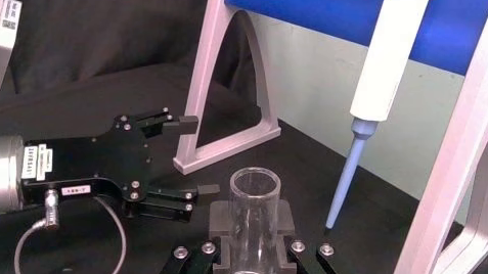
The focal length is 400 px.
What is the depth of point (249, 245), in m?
0.14
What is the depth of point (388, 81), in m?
0.28
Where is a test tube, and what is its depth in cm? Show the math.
Pixel: (255, 185)
Opposite edges: (230, 231), (276, 231)
Apparent size = 276 - 230 = 46 px
Actual size ≈ 1.6 cm
Depth = focal length × actual size / apparent size = 400 × 1.6 / 46 = 13.9 cm
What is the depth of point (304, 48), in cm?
95.9
